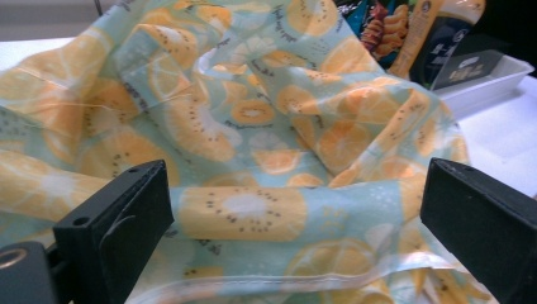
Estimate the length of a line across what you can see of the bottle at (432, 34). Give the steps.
Physical span ≈ 5.1 cm
Opposite edges: (409, 25), (458, 45)
Span in pixels = √((458 − 409)² + (45 − 25)²) = 53 px
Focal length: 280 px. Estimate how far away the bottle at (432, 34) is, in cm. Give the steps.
Distance from the camera = focal length × physical span ÷ span in pixels = 280 × 5.1 ÷ 53 = 26.9 cm
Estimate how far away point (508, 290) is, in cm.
6.5
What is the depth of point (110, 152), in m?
0.131
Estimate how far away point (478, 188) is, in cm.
7.2
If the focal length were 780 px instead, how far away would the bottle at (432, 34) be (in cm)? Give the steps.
Distance from the camera = focal length × physical span ÷ span in pixels = 780 × 5.1 ÷ 53 = 75.1 cm
